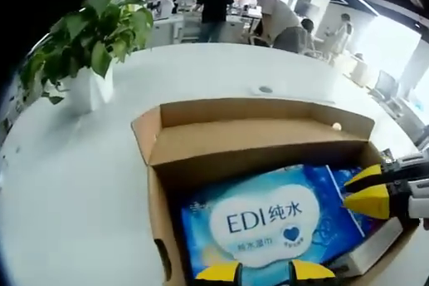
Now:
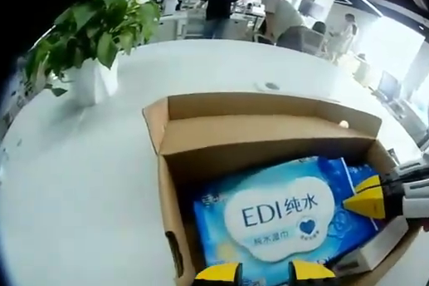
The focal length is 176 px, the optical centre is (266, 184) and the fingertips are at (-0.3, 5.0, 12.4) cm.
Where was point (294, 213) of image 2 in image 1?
[278, 221]
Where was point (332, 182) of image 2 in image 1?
[318, 189]
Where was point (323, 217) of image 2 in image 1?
[307, 224]
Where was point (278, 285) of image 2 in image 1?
out of view
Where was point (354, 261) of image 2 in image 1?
[345, 265]
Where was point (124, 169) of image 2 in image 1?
[119, 177]
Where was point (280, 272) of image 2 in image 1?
[265, 277]
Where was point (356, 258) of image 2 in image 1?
[346, 263]
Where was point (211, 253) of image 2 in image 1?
[196, 258]
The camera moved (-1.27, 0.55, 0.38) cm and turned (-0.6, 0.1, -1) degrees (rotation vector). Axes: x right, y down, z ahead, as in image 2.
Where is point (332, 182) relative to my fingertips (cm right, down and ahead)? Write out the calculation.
Same point in image 1: (318, 189)
Lens distortion: too large to triangulate
Depth by eye ≈ 18.5 cm
Right of the camera ≈ 7.3 cm
Down from the camera ≈ -0.3 cm
From the fingertips = (right, down, depth) − fingertips = (7.3, -0.3, 18.5) − (-0.3, 5.0, 12.4) = (7.6, -5.3, 6.1) cm
Is that point where the fingertips would close? no
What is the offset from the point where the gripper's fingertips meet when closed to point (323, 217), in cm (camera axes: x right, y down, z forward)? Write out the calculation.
Same point in image 1: (307, 224)
Lens distortion: too large to triangulate
Depth by eye ≈ 16.9 cm
Right of the camera ≈ 5.7 cm
Down from the camera ≈ 3.3 cm
From the fingertips = (right, down, depth) − fingertips = (5.7, 3.3, 16.9) − (-0.3, 5.0, 12.4) = (6.0, -1.7, 4.5) cm
Is that point where the fingertips would close? no
